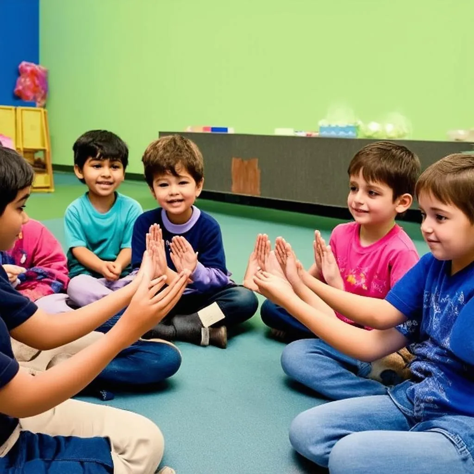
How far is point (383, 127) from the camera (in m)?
3.771
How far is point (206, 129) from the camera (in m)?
4.398
